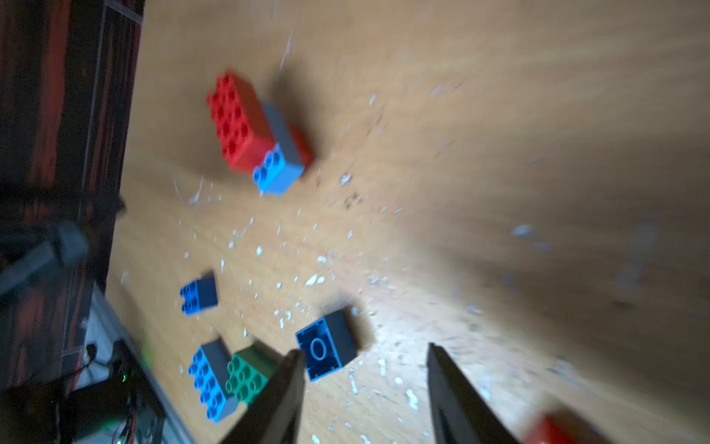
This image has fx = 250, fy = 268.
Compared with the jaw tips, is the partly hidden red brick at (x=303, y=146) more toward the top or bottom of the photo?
top

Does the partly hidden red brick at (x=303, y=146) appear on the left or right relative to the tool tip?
left

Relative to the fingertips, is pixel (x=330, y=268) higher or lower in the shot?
higher

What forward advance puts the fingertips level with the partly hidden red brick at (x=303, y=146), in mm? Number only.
142

